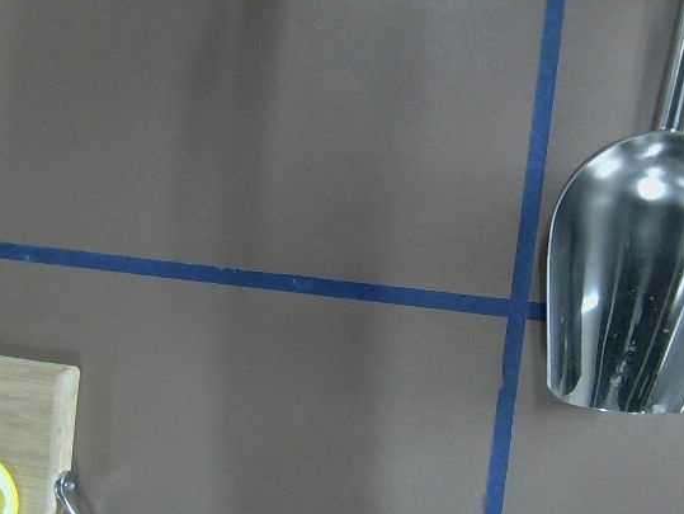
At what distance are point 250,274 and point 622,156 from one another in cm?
20.6

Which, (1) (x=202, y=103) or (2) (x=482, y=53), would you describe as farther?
(1) (x=202, y=103)

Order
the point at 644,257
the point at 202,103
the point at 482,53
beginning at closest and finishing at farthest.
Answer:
the point at 644,257
the point at 482,53
the point at 202,103

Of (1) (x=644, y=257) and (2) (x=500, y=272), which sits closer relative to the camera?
(1) (x=644, y=257)

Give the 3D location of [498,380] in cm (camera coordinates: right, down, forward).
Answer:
(8.7, 6.9, 32.2)

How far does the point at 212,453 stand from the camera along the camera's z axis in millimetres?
344

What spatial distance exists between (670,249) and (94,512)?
35.4cm

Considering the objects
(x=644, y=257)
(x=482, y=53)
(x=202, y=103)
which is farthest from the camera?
(x=202, y=103)

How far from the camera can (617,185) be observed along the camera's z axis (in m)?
0.28

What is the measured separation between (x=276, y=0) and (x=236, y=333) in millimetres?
190

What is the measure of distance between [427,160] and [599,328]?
12.8 cm

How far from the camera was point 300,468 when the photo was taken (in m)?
0.34

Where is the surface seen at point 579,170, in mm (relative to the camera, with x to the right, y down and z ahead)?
(117, -43, 287)

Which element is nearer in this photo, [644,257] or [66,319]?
[644,257]

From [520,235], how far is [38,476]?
0.30m

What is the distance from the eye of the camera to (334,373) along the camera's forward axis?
0.33 meters

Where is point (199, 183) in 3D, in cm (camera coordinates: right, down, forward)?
(-8.2, -4.2, 34.3)

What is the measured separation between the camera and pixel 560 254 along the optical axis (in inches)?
11.67

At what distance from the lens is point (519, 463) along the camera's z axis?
321mm

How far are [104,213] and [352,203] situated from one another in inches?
5.75

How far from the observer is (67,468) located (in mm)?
349

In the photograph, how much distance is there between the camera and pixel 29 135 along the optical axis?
1.168ft

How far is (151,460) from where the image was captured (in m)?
0.35
